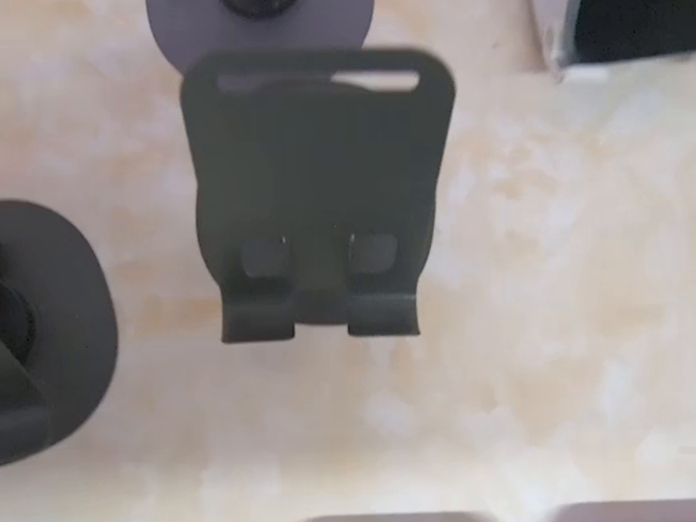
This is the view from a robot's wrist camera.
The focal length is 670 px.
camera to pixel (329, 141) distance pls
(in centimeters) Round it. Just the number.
16
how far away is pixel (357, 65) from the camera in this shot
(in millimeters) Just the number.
142
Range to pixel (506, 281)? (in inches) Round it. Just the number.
9
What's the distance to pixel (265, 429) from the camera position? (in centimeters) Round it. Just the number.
22
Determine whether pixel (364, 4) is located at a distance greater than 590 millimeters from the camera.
No
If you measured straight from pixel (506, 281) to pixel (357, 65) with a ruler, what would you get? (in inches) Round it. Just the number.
4
